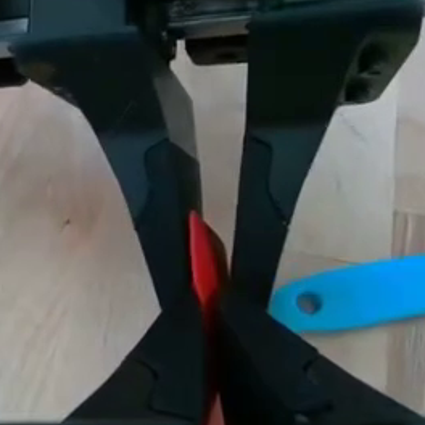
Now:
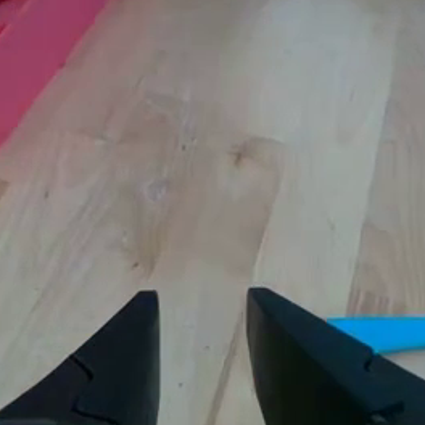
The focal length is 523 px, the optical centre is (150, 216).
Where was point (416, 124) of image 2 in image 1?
out of view
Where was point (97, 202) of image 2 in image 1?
[6, 141]
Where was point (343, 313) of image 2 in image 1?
[388, 249]
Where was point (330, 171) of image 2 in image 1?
hidden
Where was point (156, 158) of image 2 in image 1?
hidden
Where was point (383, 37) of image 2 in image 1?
out of view
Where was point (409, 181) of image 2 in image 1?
out of view
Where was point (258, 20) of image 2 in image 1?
out of view
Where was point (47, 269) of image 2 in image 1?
out of view
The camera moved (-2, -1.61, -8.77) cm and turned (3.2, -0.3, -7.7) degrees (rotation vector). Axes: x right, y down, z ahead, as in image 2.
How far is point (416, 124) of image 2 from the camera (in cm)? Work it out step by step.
Same point in image 1: out of view, so can't triangulate
Depth by eye: about 30.8 cm
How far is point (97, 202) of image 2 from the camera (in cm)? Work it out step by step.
Same point in image 1: (6, 141)
Lens distortion: small
Corrected for the turn = (6, 141) rotated by (-3.2, 0.3, 7.7) degrees = (19, 152)
Parallax in x = 19 - 97 = -78 px
Pixels from centre = 19 - 150 = -131 px
Depth = (focal length * move right - pixels from centre * move ahead) / parallax = (523 * (-2) - (-131) * (-8.77)) / (-78) = (-1046 - 1148.87) / (-78) = -2194.87 / (-78) = 28.1 cm
